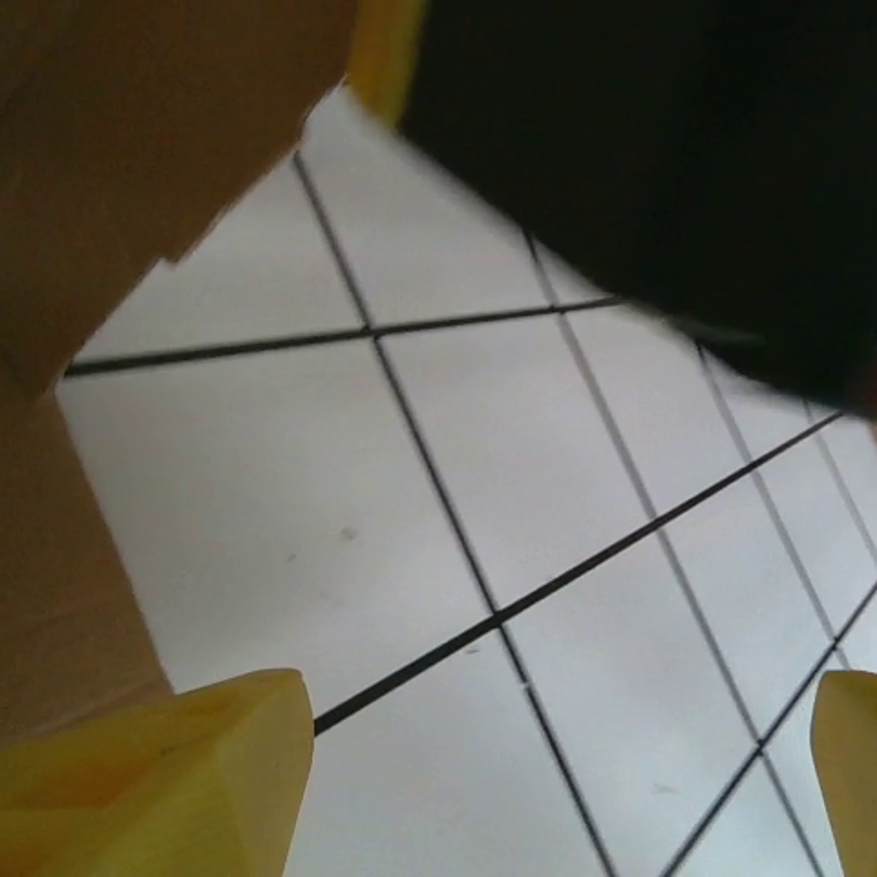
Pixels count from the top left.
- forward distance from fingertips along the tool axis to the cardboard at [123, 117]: 6 centimetres
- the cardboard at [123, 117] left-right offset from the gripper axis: left: 7 centimetres
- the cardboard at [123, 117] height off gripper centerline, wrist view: up: 7 centimetres
